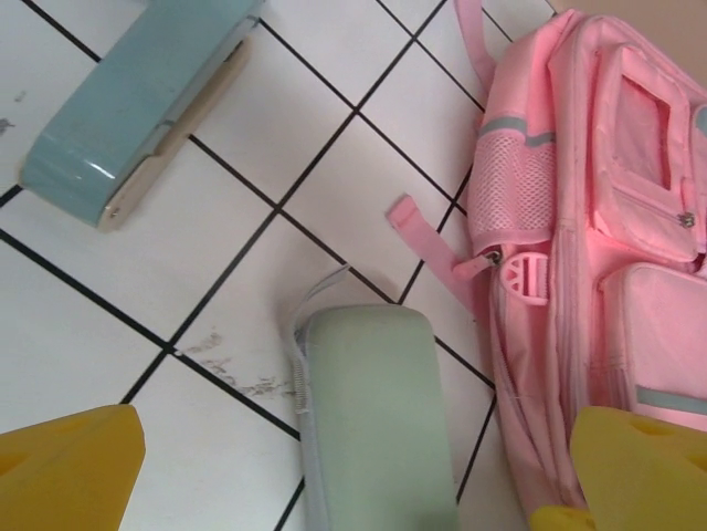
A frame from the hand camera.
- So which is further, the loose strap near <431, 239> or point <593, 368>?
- The loose strap near <431, 239>
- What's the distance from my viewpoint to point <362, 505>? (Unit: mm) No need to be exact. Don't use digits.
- Two hundred three millimetres
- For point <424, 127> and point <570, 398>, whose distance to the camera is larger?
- Point <424, 127>
